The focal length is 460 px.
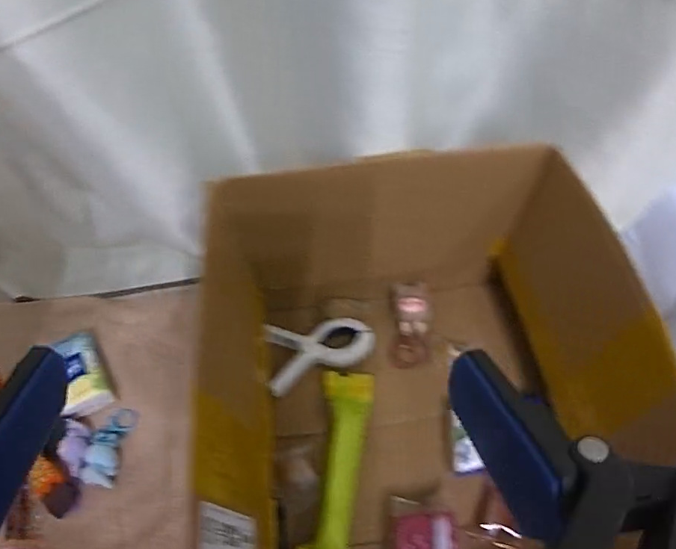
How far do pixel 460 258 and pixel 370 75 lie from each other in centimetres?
17.6

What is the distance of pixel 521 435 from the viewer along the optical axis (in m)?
0.085

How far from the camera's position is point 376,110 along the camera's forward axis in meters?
0.276

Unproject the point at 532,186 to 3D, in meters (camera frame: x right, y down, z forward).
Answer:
(0.145, -0.060, 0.313)

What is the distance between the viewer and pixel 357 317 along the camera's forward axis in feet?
1.247

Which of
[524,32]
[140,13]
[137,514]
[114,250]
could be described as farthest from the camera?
[114,250]

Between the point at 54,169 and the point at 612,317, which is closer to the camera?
the point at 612,317

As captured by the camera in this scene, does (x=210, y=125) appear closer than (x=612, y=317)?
No

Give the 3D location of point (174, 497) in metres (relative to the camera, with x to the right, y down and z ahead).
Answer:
(-0.111, 0.168, 0.294)

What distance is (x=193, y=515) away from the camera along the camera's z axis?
15.9 centimetres

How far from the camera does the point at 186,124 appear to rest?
11.48 inches

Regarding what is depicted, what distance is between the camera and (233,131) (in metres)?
0.307

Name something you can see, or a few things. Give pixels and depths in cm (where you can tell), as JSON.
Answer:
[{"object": "green bar", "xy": [340, 459], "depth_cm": 30.2}, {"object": "cardboard box", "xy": [234, 280]}, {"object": "white clip", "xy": [320, 347], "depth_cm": 35.5}]

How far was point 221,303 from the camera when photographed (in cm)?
25.2

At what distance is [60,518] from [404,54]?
40.7 cm

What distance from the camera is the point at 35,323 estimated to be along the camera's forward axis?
0.382 m

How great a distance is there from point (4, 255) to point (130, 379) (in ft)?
0.699

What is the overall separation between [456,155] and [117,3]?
0.228 m
